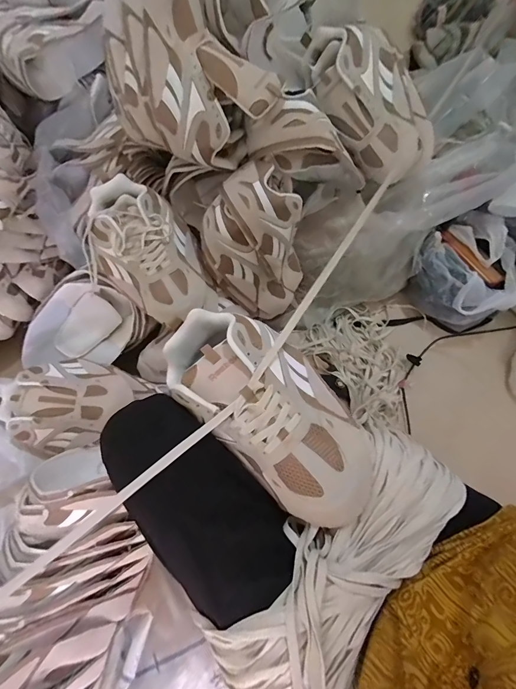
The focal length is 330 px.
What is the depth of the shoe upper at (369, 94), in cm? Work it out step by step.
Edges: (335, 26), (397, 180)
Physical size ≈ 30.2 cm
Apparent size = √((397 − 335)² + (180 − 26)²) = 166 px
Distance from the camera = focal length × physical size ÷ apparent size = 330 × 30.2 ÷ 166 = 60.0 cm
